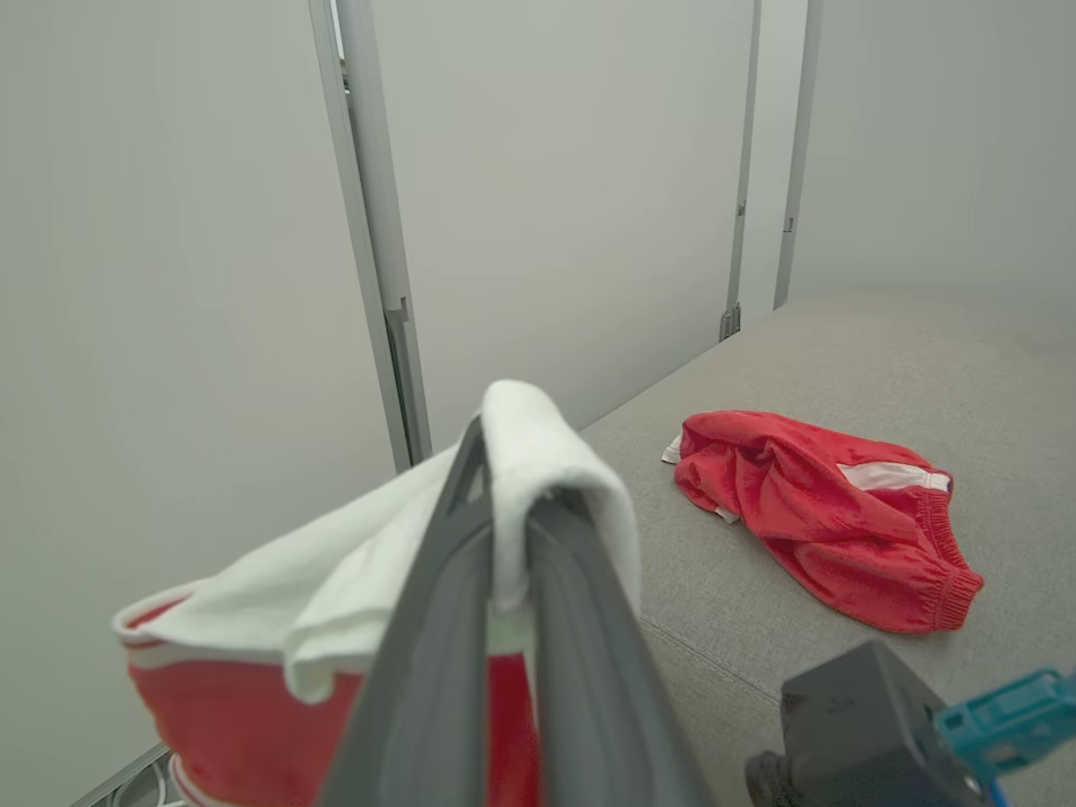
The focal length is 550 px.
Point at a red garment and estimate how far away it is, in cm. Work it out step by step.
Position in the image: (818, 511)
Edges: (680, 447), (980, 576)
Apparent span = √((980 - 680)² + (576 - 447)²) = 327 px
Actual span ≈ 25.6 cm
Depth = focal length · actual span / apparent span = 550 · 25.6 / 327 = 43.1 cm
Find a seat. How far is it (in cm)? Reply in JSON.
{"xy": [931, 384], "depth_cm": 70.3}
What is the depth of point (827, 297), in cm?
114.3
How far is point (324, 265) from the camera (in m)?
0.67
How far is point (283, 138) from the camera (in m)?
0.59
